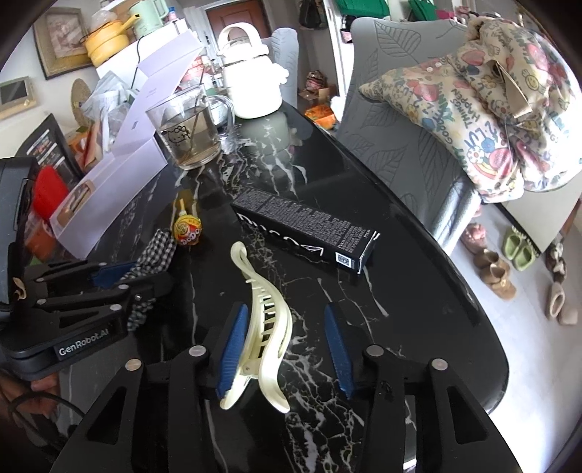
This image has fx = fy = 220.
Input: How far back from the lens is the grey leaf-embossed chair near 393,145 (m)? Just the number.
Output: 0.338
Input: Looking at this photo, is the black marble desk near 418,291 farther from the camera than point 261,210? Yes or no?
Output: no
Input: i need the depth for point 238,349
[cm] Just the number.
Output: 8.9
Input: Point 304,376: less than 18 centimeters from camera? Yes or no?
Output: yes
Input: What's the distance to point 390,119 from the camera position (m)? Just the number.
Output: 0.330
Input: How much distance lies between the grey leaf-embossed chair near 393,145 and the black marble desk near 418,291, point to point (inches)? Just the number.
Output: 12.6
